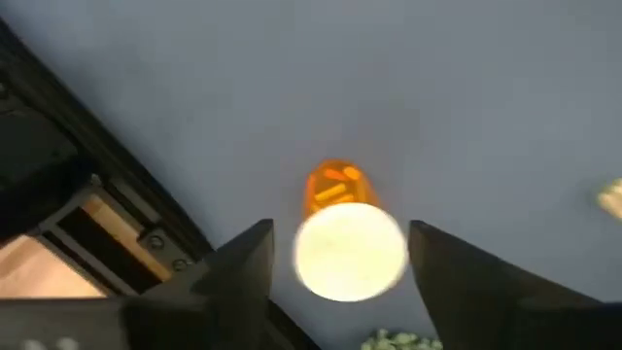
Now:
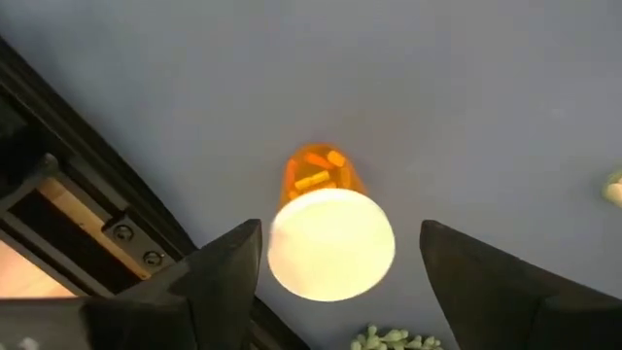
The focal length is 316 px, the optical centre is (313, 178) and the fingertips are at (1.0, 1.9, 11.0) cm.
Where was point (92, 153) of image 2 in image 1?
[129, 173]
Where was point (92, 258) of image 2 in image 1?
[126, 265]
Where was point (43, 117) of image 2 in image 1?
[91, 146]
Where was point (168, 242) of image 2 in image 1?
[194, 251]
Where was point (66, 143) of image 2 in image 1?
[108, 166]
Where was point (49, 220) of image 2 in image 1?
[87, 231]
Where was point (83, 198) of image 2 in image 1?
[120, 212]
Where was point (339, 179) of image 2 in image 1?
[355, 191]
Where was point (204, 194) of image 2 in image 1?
[227, 207]
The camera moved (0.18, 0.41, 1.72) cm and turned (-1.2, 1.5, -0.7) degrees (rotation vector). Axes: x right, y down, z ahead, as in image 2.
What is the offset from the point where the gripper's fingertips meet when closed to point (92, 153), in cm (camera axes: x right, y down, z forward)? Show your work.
Same point in image 1: (129, 173)
Lens distortion: small
With the camera's turn undone = (129, 173) rotated by (1.2, -1.5, 0.7) degrees = (118, 164)
Shift in x = 118 - 92 = 26 px
Pixels from centre = 118 - 313 = -195 px
Depth = (focal length × move right - pixels from centre × move ahead) / shift = (316 × 0.18 - (-195) × 1.72) / 26 = (56.88 - (-335.4)) / 26 = 392.28 / 26 = 15.1 cm
Right of the camera = (x - centre x) × depth / focal length = (92 - 313) × 15.1 / 316 = -10.6 cm
Down from the camera = (y - centre y) × depth / focal length = (153 - 178) × 15.1 / 316 = -1.2 cm
From the fingertips = (right, down, depth) - fingertips = (-10.6, -1.2, 15.1) - (1.0, 1.9, 11.0) = (-11.6, -3.1, 4.1) cm
Would closing now pinch that exact spot? no
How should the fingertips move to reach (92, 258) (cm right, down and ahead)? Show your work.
Same point in image 1: (126, 265)
Lens distortion: small
With the camera's turn undone = (126, 265) rotated by (1.2, -1.5, 0.7) degrees = (115, 257)
Shift in x = 115 - 92 = 23 px
Pixels from centre = 115 - 313 = -198 px
Depth = (focal length × move right - pixels from centre × move ahead) / shift = (316 × 0.18 - (-198) × 1.72) / 23 = (56.88 - (-340.56)) / 23 = 397.44 / 23 = 17.3 cm
Right of the camera ≈ -12.3 cm
Down from the camera ≈ 4.5 cm
From the fingertips = (right, down, depth) - fingertips = (-12.3, 4.5, 17.3) - (1.0, 1.9, 11.0) = (-13.3, 2.6, 6.3) cm
Would closing now pinch that exact spot? no
